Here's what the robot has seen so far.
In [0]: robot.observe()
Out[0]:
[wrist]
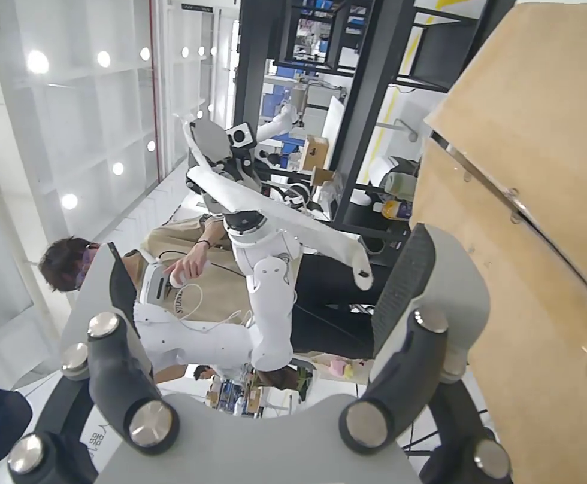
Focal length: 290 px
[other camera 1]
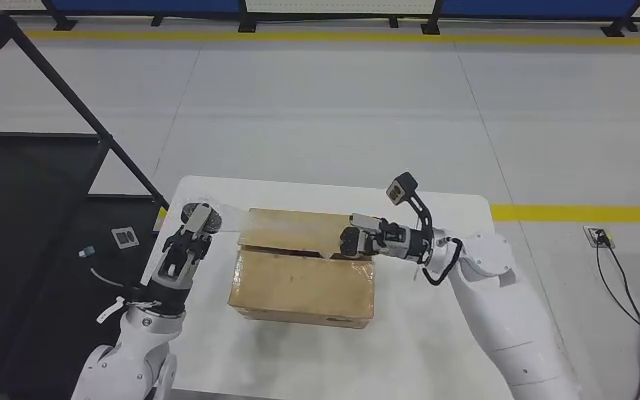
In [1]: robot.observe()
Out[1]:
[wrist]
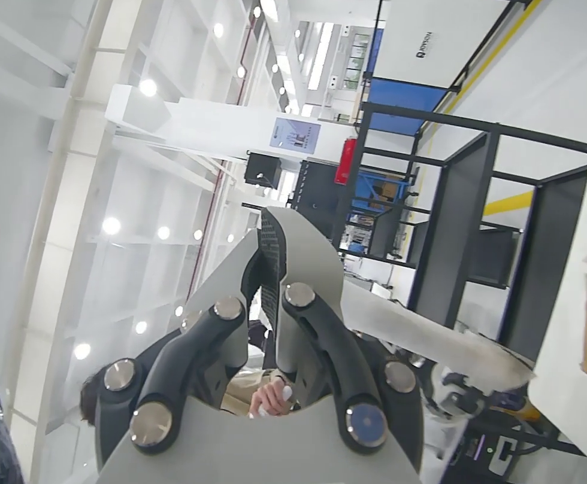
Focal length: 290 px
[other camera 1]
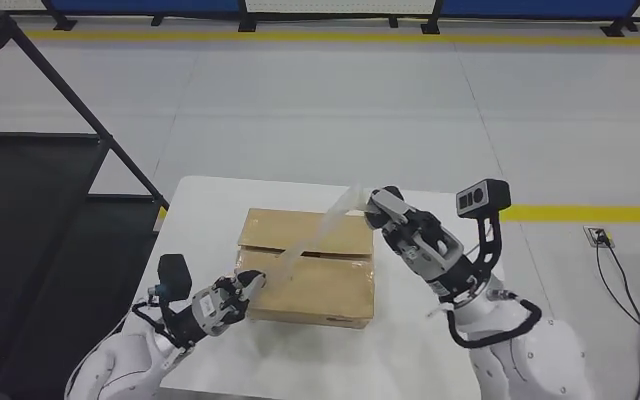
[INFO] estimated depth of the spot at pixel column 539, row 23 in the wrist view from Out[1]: 164 cm
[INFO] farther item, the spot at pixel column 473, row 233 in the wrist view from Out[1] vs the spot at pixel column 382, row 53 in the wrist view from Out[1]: the spot at pixel column 382, row 53 in the wrist view from Out[1]
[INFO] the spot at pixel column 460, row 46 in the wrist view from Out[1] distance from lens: 227 cm
